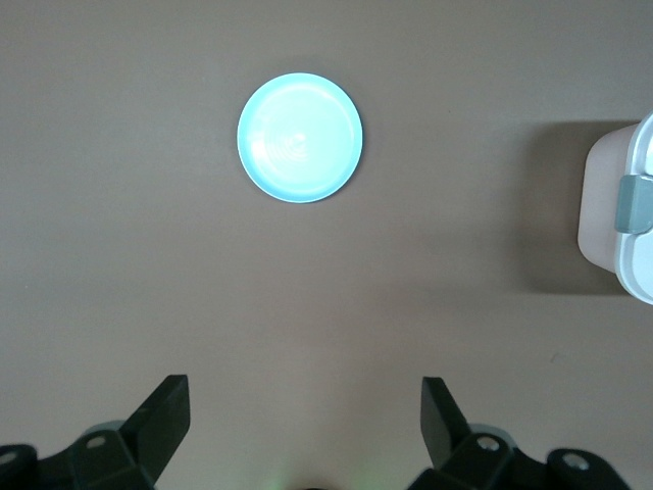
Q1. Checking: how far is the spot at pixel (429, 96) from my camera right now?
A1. 0.576 metres

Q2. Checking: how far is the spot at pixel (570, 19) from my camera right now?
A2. 0.547 metres

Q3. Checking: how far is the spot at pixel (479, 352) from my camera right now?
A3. 0.636 metres

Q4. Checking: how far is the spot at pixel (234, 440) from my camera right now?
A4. 0.689 metres

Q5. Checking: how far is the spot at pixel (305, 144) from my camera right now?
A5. 0.592 metres

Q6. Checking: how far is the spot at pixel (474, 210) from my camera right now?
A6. 0.599 metres

